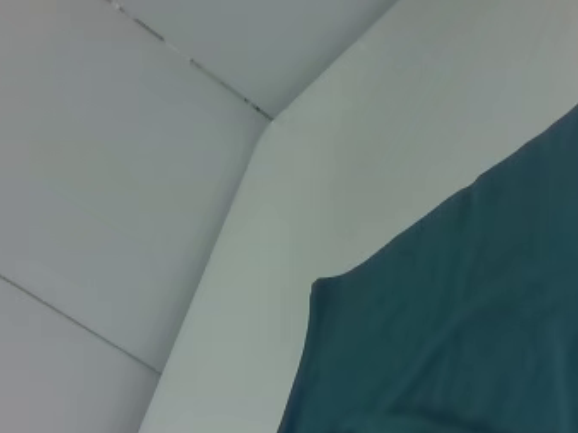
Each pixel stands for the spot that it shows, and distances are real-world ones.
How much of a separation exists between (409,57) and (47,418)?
51.9cm

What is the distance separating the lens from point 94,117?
4.088 ft

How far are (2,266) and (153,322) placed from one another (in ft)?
0.610

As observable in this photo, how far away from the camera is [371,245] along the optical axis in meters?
0.814

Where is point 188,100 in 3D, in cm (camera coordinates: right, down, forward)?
(-12.9, -15.0, 133.9)

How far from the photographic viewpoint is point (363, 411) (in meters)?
0.655

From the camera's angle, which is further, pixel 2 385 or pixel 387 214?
pixel 2 385

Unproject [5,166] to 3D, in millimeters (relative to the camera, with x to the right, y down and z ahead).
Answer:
(-315, -55, 1149)

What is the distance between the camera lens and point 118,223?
47.71 inches

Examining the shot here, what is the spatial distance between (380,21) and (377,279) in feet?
1.702

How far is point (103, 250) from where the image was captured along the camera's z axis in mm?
1184

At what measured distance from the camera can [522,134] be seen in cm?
70.4

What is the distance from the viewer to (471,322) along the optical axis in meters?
0.606

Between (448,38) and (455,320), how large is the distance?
40.3 cm

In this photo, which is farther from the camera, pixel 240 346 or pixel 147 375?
pixel 147 375

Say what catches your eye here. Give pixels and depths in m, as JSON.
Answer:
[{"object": "shirt", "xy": [556, 416], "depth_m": 0.483}]

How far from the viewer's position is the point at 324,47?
1283 mm
